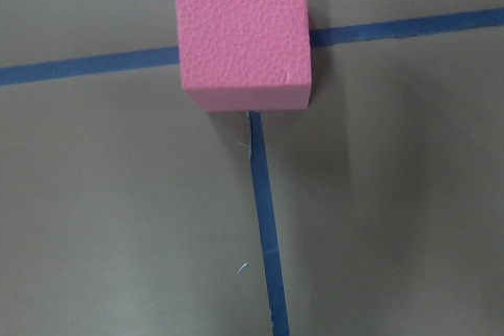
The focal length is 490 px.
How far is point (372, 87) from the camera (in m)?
0.286
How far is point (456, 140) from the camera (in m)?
0.289
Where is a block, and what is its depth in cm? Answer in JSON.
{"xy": [244, 42], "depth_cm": 24.2}
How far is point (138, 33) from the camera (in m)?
0.283
